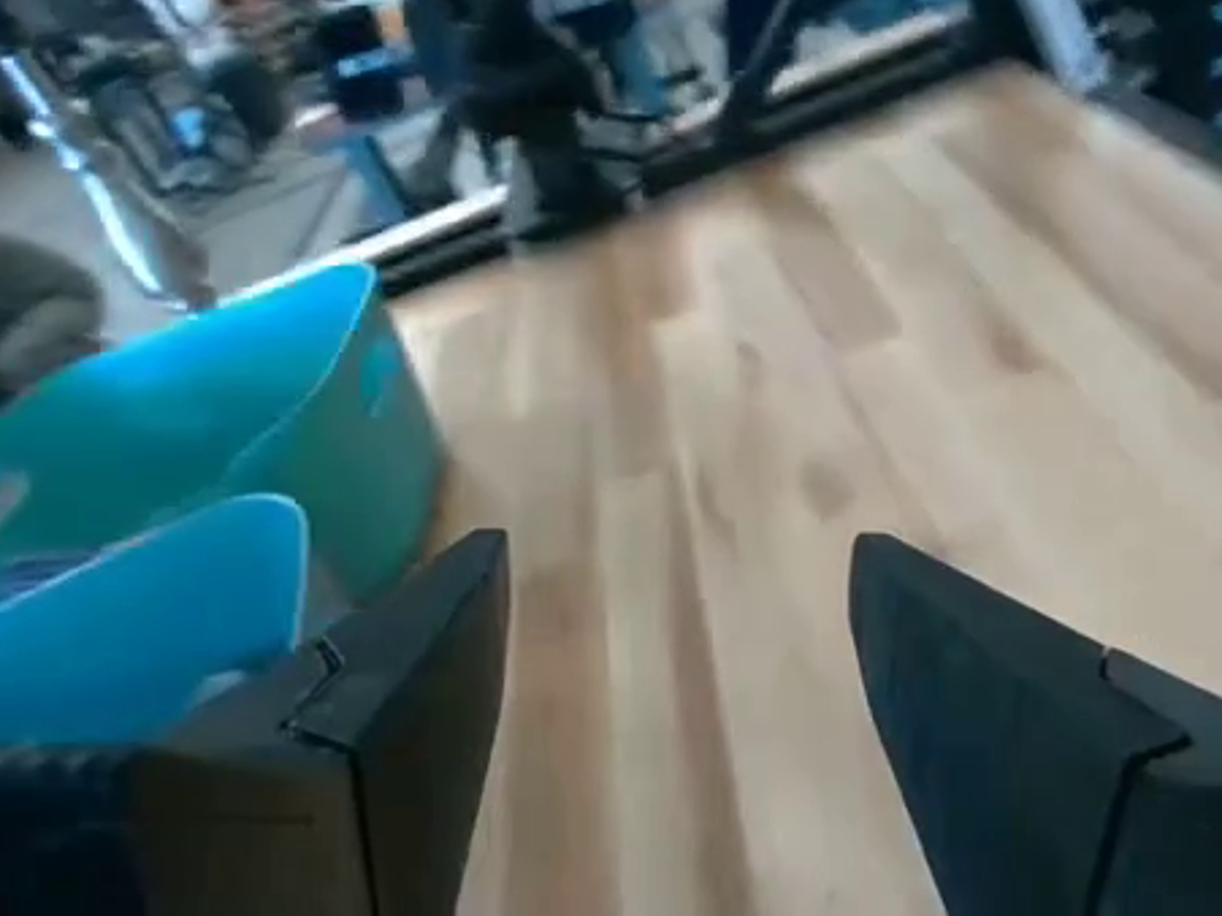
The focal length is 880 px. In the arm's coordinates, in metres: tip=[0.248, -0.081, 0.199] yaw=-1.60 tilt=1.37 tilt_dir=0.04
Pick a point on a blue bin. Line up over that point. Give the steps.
Blue bin: pixel (77, 668)
Going straight down, the gripper lands: below the picture
Gap right in the picture ≈ -0.278 m
Gap up in the picture ≈ 0.170 m
Picture right, in the arm's axes = (cos(yaw), sin(yaw)) = (cos(-1.60), sin(-1.60)) = (-0.029, -1.000)
Picture up, in the arm's axes = (-sin(yaw), cos(yaw)) = (1.000, -0.029)
Move = gap right · picture right + gap up · picture up = -0.278 · (-0.029, -1.000) + 0.170 · (1.000, -0.029) = (0.178, 0.273) m
Target = tip + move = (0.248, -0.081) + (0.178, 0.273) = (0.426, 0.192) m
Length of the move = √(0.178² + 0.273²) = 0.326 m
Lined up before moving (within 0.02 m)? 0.326 ≥ 0.02, so no
